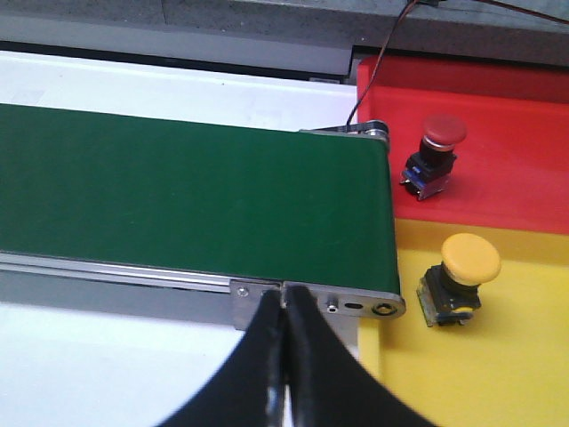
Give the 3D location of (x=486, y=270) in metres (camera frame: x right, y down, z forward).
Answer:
(0.128, 0.043, 0.282)

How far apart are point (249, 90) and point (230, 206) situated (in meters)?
0.250

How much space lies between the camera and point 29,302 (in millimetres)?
336

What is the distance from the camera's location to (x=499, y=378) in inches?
12.24

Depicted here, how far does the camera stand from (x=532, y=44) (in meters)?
0.467

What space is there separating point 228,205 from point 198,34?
0.292 m

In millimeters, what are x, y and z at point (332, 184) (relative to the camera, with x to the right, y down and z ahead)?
(35, -15, 336)

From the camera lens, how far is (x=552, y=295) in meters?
0.356

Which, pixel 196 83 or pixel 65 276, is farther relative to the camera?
pixel 196 83

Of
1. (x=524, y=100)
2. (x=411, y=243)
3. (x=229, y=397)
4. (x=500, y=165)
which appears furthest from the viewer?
(x=524, y=100)

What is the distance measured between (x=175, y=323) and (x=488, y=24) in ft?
1.391

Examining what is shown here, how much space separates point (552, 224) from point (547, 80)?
0.226 metres

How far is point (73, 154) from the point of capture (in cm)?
34.7

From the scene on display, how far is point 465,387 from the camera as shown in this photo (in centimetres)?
30.6

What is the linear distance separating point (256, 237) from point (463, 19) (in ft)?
1.123

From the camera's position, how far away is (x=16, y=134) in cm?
35.8

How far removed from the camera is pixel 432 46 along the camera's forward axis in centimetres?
48.4

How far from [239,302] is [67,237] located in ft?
0.408

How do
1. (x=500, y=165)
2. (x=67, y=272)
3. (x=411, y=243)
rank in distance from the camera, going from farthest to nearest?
(x=500, y=165)
(x=411, y=243)
(x=67, y=272)

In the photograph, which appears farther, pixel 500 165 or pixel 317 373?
pixel 500 165

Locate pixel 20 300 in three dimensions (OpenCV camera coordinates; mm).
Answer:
(-204, 73, 336)

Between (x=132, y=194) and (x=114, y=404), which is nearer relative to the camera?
(x=114, y=404)

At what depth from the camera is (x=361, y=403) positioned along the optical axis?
0.214 feet
